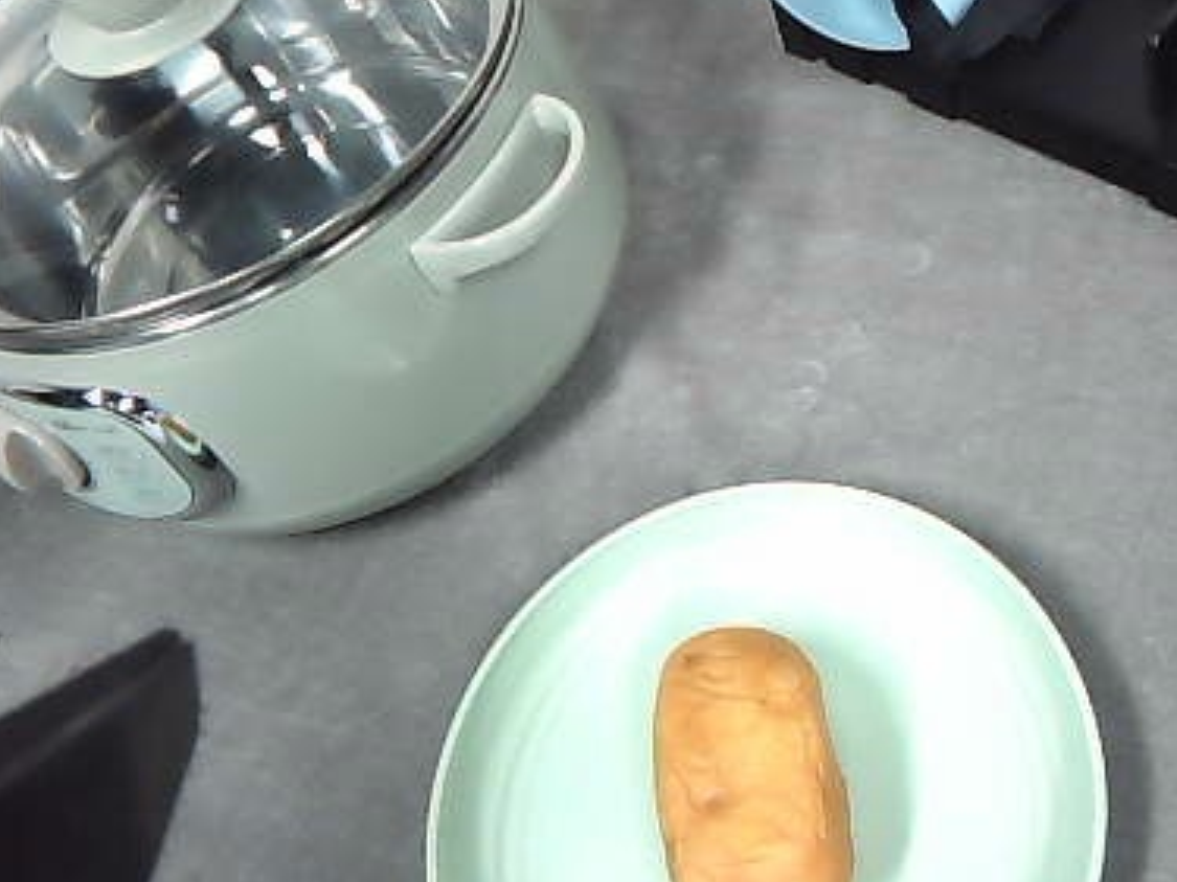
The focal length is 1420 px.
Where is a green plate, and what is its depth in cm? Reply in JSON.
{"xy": [965, 736], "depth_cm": 42.3}
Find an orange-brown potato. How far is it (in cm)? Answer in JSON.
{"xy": [748, 783], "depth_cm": 38.3}
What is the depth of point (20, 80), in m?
0.534
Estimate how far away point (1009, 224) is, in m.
0.546
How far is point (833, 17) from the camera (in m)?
0.567
